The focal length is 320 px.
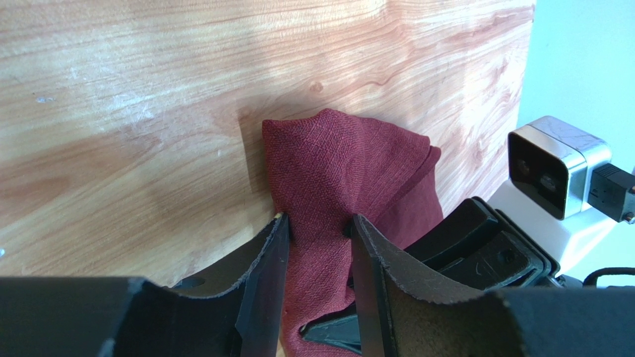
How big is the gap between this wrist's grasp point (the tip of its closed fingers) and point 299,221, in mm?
10

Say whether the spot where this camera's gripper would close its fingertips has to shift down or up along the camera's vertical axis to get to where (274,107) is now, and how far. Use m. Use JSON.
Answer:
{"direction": "up", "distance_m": 0.053}

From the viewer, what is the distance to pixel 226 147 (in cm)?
13.4

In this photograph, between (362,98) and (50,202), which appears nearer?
(50,202)

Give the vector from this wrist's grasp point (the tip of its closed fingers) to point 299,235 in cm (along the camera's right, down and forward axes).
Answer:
(-1.0, 0.7, 0.3)

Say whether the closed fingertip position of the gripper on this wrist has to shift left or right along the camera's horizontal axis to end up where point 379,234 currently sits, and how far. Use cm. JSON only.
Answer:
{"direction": "right", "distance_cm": 2.2}

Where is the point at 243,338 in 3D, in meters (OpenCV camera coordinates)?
(-0.016, 0.032, 0.065)

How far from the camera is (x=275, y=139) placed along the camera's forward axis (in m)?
0.142

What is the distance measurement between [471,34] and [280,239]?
10.66 inches

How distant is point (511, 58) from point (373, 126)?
30.5 centimetres

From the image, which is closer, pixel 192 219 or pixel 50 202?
pixel 50 202

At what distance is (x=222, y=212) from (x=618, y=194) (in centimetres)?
17.7

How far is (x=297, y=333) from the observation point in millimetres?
172

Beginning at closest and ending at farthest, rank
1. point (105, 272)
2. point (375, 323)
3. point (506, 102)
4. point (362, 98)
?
1. point (375, 323)
2. point (105, 272)
3. point (362, 98)
4. point (506, 102)

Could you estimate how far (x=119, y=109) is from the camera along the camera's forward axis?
10.2 cm

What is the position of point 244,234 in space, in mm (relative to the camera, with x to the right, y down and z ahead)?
(-37, 25, 152)

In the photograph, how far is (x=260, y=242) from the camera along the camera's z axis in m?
0.106

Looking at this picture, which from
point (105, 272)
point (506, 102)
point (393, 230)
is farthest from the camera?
point (506, 102)

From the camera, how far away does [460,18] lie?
0.263m

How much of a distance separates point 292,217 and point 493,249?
4.16 inches

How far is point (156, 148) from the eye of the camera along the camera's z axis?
0.371ft

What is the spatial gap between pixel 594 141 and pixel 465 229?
0.242ft

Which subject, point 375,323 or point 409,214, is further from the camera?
point 409,214

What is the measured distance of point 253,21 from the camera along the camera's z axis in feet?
0.422

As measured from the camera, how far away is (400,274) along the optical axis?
0.264 feet

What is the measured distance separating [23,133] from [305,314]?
5.21 inches

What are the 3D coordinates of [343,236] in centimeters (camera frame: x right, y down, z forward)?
(1.0, 2.6, 15.6)
